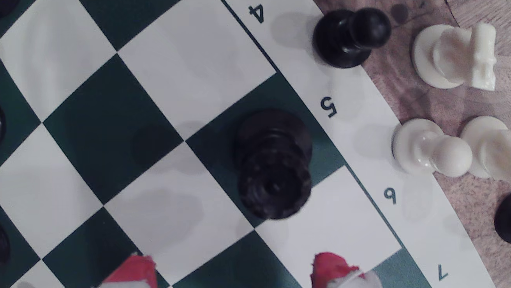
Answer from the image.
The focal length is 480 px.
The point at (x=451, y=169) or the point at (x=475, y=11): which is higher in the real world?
point at (x=451, y=169)
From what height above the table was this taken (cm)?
15.1
